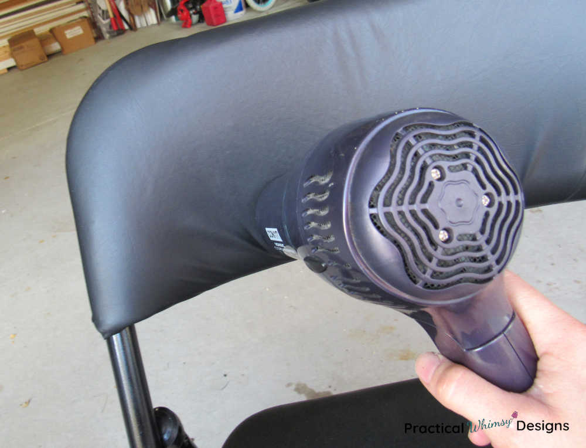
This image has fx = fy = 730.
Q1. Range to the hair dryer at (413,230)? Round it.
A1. 41 cm.

